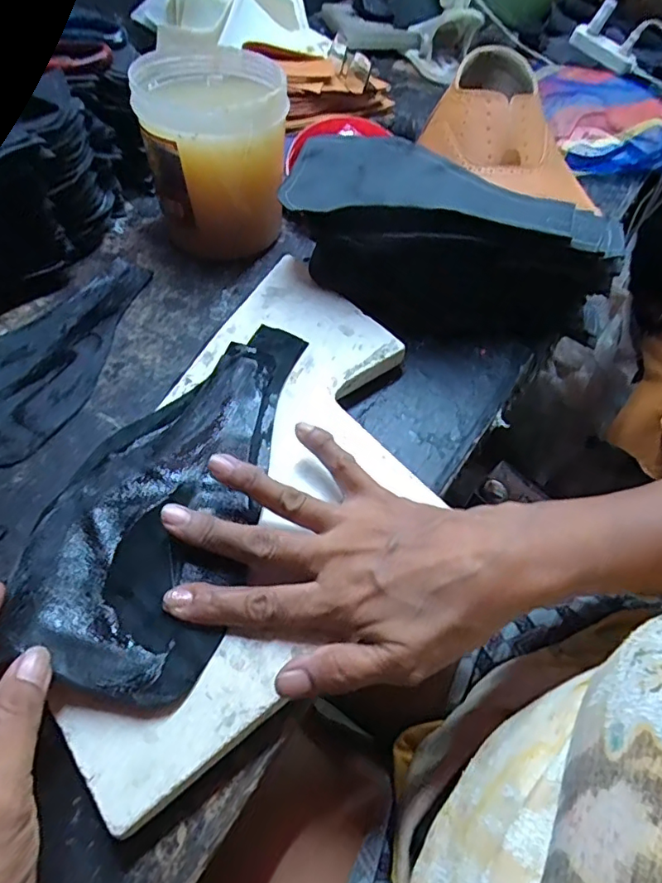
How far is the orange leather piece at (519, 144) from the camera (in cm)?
55.0
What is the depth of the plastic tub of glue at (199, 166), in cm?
45.5
